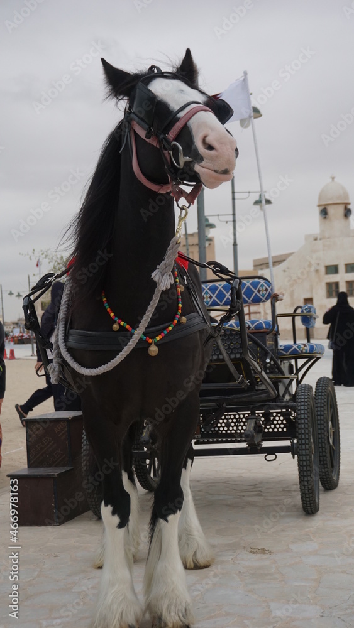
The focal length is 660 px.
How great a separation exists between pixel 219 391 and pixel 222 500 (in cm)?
117

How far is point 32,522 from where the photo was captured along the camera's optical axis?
5195 mm

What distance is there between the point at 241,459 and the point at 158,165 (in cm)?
555

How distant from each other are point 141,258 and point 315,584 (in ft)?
6.79

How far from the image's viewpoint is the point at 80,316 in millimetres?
3387

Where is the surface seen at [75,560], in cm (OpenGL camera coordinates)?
(-66, -161, -430)

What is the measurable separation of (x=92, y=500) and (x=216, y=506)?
118 cm

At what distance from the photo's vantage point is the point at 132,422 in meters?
3.56

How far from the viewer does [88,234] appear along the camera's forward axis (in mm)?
3262

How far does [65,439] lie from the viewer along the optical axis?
5.52 meters

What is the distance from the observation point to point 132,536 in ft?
14.1

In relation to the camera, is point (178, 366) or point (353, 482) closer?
point (178, 366)

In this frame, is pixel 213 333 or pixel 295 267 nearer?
pixel 213 333

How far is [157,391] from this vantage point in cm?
321

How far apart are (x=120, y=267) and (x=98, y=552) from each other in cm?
197

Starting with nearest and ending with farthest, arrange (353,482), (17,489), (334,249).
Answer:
(17,489)
(353,482)
(334,249)

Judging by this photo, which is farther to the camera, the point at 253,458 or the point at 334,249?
the point at 334,249

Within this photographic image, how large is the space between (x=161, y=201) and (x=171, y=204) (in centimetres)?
9

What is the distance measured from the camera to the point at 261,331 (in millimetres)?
5461

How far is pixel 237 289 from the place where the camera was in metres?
4.25

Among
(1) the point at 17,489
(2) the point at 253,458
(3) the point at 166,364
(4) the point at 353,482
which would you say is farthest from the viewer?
(2) the point at 253,458

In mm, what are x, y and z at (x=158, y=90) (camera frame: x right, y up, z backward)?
(-80, 986, -2896)

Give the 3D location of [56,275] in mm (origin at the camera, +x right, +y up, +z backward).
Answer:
(-703, 225, -3836)
